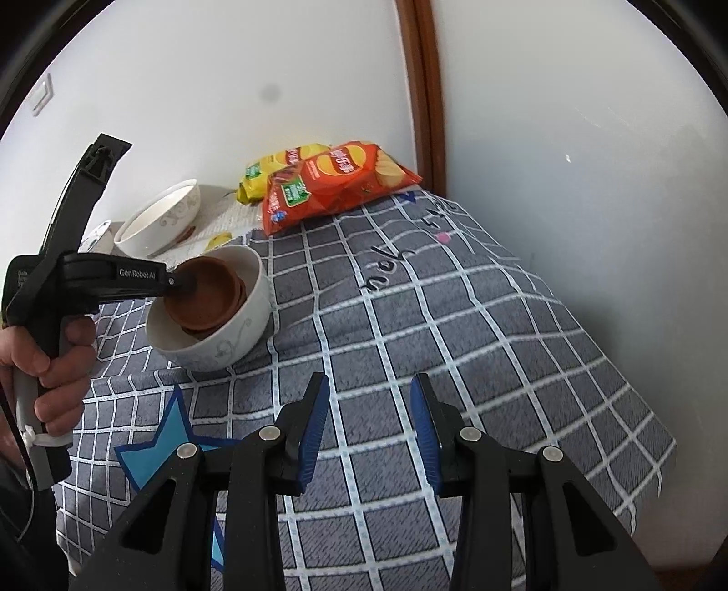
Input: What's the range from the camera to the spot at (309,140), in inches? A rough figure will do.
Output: I'd estimate 19 inches.
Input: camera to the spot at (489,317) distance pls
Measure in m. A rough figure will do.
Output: The spot at (489,317) sits about 0.21 meters away.
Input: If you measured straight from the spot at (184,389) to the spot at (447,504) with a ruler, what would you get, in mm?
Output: That's roughly 234 millimeters.
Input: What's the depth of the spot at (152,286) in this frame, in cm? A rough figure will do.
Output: About 16 centimeters.
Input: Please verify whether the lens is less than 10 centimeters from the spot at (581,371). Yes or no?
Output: no
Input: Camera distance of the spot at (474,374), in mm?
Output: 180 millimeters.
